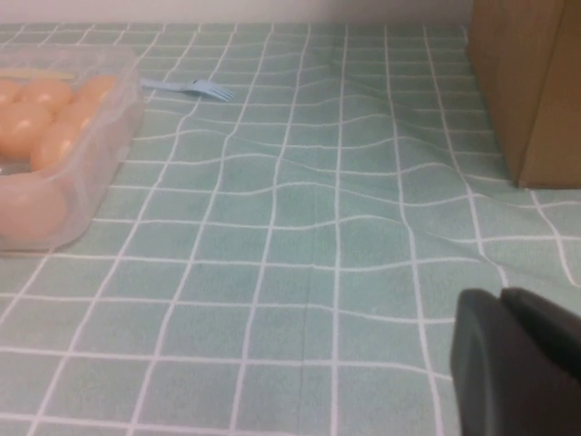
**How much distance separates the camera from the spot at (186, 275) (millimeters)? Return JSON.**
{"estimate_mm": 348}

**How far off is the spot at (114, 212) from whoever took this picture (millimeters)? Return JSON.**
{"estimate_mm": 407}

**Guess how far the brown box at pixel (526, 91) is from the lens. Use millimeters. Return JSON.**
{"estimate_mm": 401}

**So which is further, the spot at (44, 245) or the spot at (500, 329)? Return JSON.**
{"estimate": "spot at (44, 245)"}

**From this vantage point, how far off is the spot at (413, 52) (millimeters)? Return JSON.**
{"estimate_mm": 649}

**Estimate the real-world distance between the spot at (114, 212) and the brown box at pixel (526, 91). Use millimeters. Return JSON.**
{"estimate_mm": 313}

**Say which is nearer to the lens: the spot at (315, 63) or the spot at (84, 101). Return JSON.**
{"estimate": "spot at (84, 101)"}

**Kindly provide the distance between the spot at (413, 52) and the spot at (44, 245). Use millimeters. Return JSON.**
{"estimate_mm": 474}

